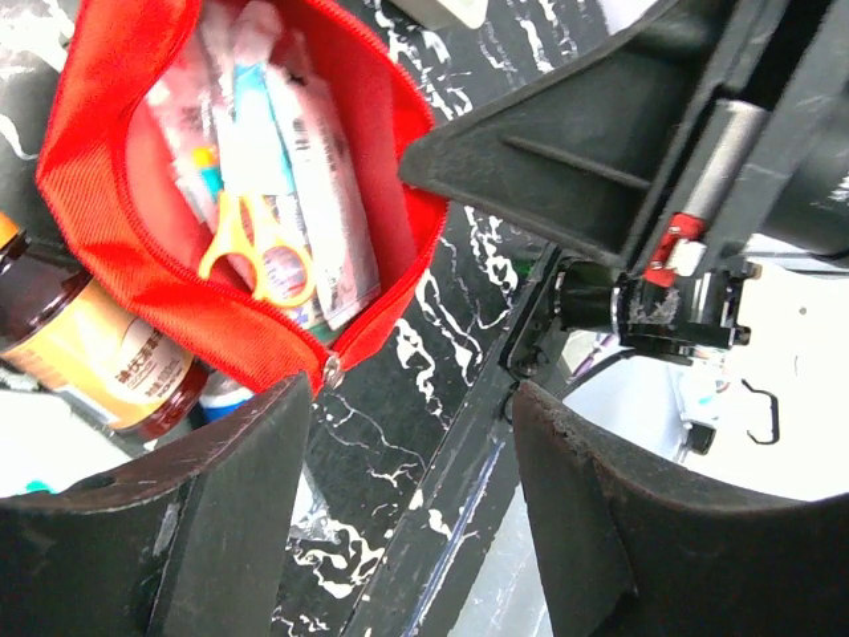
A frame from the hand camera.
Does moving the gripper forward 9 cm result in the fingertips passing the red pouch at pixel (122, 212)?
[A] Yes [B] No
A
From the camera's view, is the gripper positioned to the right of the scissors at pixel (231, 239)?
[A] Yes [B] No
A
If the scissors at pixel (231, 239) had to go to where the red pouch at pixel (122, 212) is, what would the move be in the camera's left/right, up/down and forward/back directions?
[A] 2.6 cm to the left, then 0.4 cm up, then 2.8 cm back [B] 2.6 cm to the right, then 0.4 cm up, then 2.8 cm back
A
